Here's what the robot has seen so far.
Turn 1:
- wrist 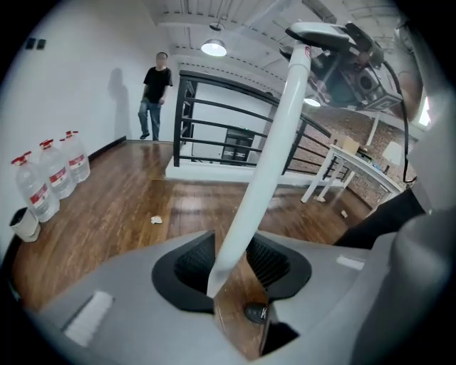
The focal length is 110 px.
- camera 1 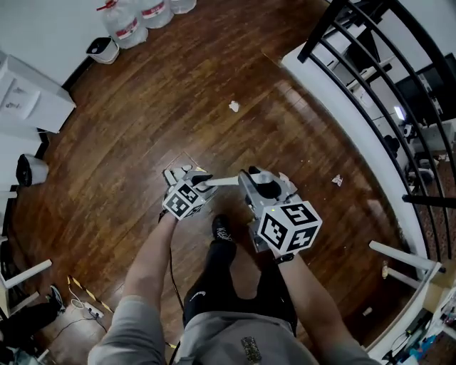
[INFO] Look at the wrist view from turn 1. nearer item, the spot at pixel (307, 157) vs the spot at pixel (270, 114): spot at pixel (307, 157)
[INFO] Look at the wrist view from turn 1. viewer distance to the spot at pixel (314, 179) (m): 1.0
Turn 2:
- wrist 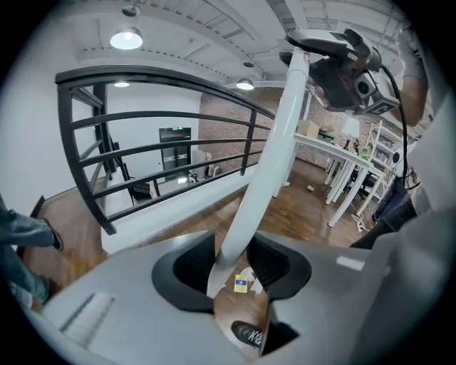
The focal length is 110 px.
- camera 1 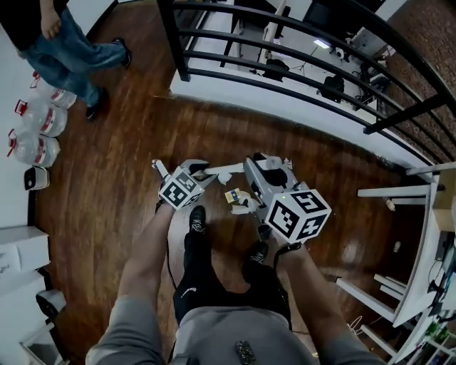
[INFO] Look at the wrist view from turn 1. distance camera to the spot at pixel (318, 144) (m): 3.4
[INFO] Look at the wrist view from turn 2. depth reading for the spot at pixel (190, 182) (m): 6.1
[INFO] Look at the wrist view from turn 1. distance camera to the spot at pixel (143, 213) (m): 0.6
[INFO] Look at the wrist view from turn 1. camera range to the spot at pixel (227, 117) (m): 5.5
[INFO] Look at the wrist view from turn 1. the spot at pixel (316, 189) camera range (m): 1.7
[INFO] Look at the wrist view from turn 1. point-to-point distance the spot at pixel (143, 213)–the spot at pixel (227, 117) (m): 6.2
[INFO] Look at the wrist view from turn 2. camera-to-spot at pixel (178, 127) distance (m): 5.3
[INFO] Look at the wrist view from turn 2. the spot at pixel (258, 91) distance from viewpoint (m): 3.4
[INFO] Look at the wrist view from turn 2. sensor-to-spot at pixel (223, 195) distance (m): 1.1
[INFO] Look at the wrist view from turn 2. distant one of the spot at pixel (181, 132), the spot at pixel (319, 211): spot at pixel (181, 132)
